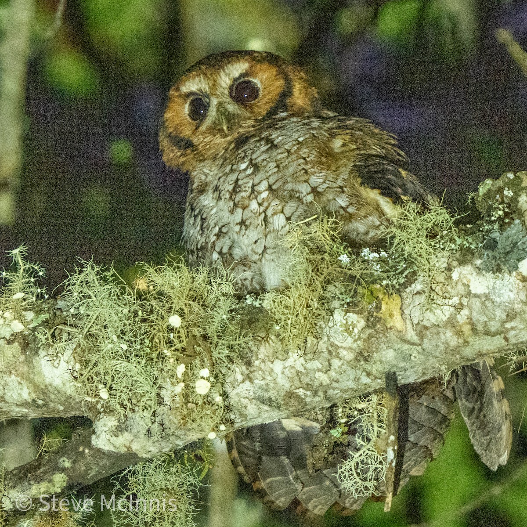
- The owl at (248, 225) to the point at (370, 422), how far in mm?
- approx 113 millimeters
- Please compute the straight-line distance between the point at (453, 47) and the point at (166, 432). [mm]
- About 238 millimeters apart.
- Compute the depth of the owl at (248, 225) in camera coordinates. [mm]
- Looks like 347 millimeters.
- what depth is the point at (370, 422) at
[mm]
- Depth: 335 millimeters.
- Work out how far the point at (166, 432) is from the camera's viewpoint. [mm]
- Looks like 310 millimeters.
